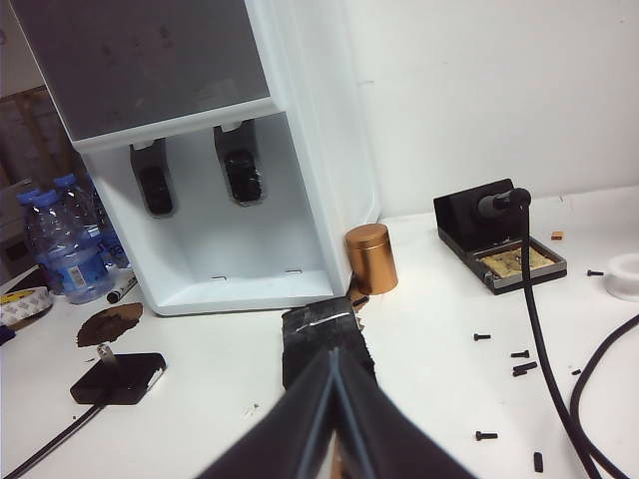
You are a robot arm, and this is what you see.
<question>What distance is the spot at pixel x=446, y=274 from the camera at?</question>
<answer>48.0 cm from the camera.</answer>
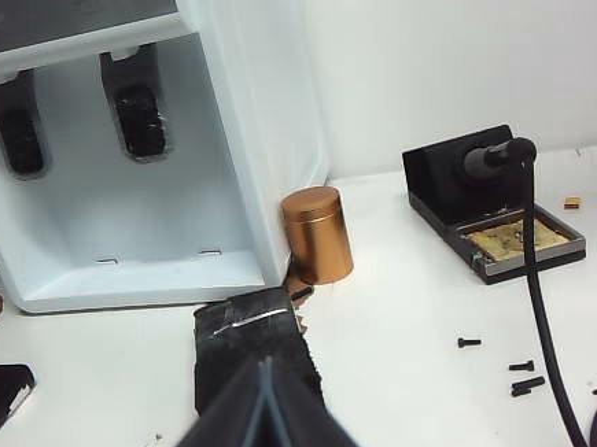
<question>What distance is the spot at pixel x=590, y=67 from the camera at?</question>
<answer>59.1 cm from the camera.</answer>
